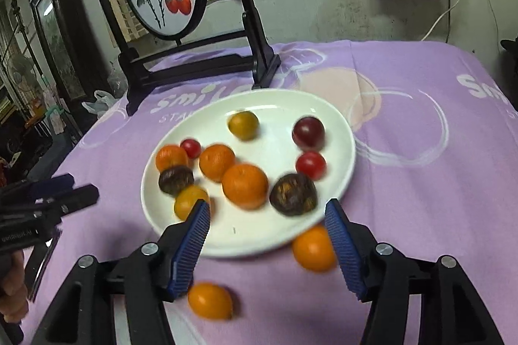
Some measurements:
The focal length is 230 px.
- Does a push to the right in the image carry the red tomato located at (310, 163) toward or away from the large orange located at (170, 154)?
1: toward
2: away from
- 2
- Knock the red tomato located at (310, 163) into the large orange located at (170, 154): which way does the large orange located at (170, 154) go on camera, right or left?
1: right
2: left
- 2
